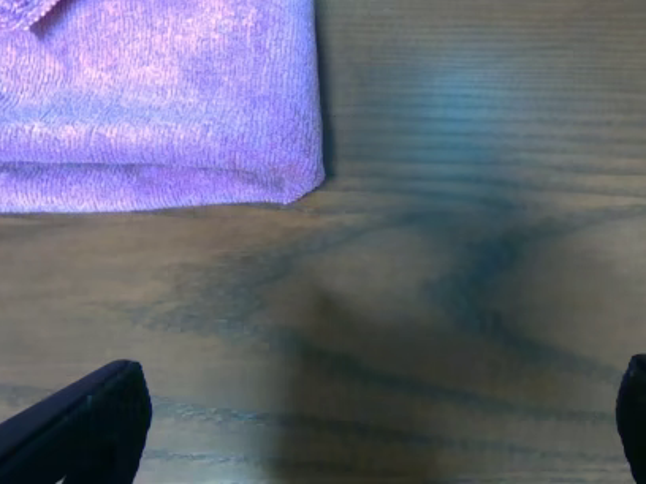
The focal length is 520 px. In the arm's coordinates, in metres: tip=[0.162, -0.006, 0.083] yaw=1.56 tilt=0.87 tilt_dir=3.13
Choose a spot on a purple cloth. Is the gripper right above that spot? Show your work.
Purple cloth: pixel (125, 103)
Going straight down, the gripper lands at: (369, 404)
Error right in the picture: about -0.095 m
Error up in the picture: about 0.105 m
Picture right, in the arm's axes = (cos(yaw), sin(yaw)) = (cos(1.56), sin(1.56)) = (0.011, 1.000)
Picture up, in the arm's axes = (-sin(yaw), cos(yaw)) = (-1.000, 0.011)
Move = error right * picture right + error up * picture up = -0.095 * (0.011, 1.000) + 0.105 * (-1.000, 0.011) = (-0.106, -0.094) m
New position = tip + move = (0.162, -0.006) + (-0.106, -0.094) = (0.056, -0.100) m
Distance to move = sqrt((-0.106)^2 + (-0.094)^2) = 0.142 m
Lined up (within 0.02 m)? 0.142 >= 0.02, so no
